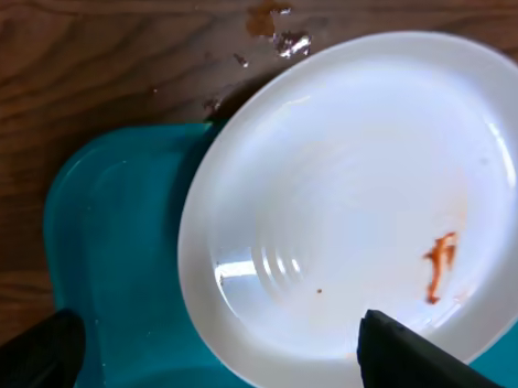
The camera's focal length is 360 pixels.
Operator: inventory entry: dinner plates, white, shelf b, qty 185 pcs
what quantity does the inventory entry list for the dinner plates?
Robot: 185 pcs
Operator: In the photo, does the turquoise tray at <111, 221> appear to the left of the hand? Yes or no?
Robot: Yes.
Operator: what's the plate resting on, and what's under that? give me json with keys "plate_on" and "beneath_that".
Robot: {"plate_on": "teal tray", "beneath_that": "wooden surface"}
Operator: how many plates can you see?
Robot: there's one plate.
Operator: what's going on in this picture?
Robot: a white plate with a reddish-brown smear sits partly over a teal tray on a dark wooden surface, with two black gripper fingers at the bottom edge.
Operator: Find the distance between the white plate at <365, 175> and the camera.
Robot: Approximately 18.6 centimetres.
